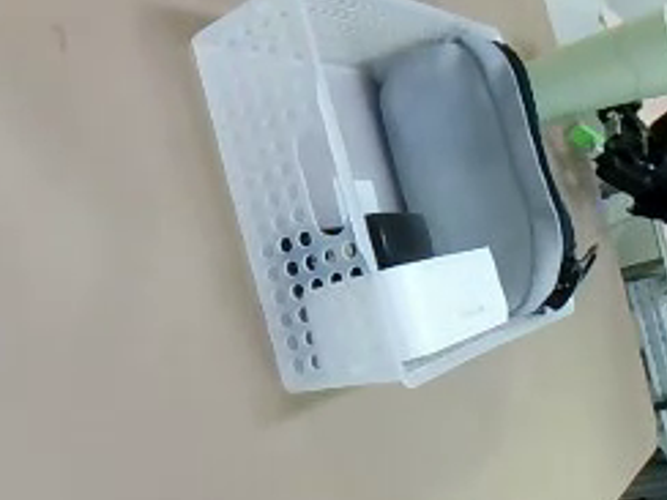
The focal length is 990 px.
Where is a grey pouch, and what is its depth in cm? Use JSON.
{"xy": [457, 99], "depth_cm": 62.5}
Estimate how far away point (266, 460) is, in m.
0.482
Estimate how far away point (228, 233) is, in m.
0.486
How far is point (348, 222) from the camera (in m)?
0.455
